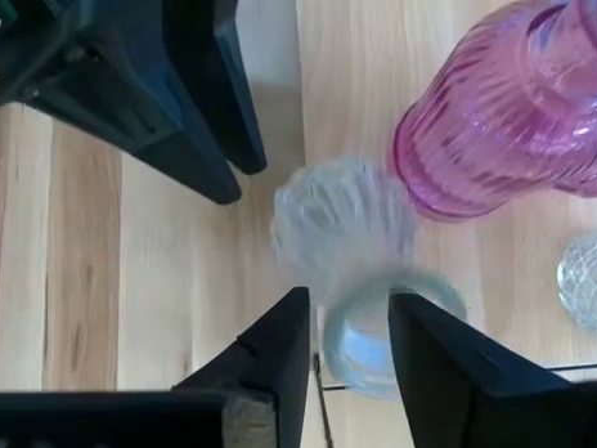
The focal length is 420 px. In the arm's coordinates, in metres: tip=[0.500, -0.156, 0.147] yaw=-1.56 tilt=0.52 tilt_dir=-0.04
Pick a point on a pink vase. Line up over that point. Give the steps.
Pink vase: at (528, 116)
Going straight down, the gripper lands at: (321, 299)
Offset right in the image: about 0.055 m
Offset up in the image: about 0.055 m
Image right, in the arm's axes = (cos(yaw), sin(yaw)) = (cos(-1.56), sin(-1.56)) = (0.011, -1.000)
Image up, in the arm's axes = (-sin(yaw), cos(yaw)) = (1.000, 0.011)
Move = offset right * image right + offset up * image up = 0.055 * (0.011, -1.000) + 0.055 * (1.000, 0.011) = (0.056, -0.054) m
New position = tip + move = (0.500, -0.156) + (0.056, -0.054) = (0.556, -0.210) m
Distance to move = sqrt(0.056^2 + (-0.054)^2) = 0.078 m
Already lined up (within 0.02 m)? 0.078 >= 0.02, so no
